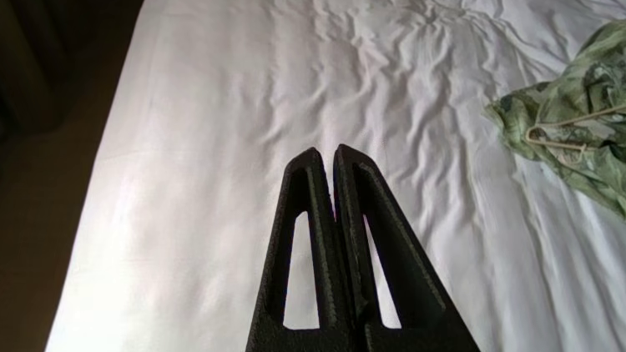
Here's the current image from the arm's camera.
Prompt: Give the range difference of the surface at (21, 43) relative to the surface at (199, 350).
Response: about 25.1in

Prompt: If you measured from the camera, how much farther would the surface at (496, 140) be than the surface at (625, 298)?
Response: about 5.3in

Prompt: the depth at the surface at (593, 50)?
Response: about 28.7in

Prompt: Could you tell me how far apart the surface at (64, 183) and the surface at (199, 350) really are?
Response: about 33.8in

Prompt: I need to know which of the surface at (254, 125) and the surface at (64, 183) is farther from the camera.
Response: the surface at (64, 183)

